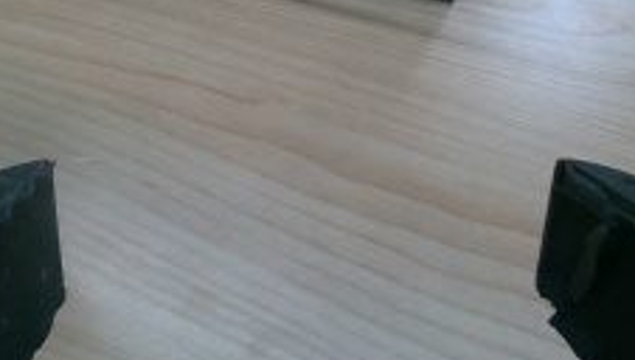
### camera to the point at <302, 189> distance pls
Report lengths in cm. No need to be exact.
Looks like 20cm.

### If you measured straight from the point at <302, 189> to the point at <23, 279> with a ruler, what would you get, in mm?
roughly 130mm

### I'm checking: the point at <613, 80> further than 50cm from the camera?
no

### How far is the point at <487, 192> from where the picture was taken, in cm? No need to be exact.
Looks like 21cm.

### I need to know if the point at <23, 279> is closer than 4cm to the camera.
no

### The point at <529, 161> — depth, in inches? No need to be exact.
8in or so.

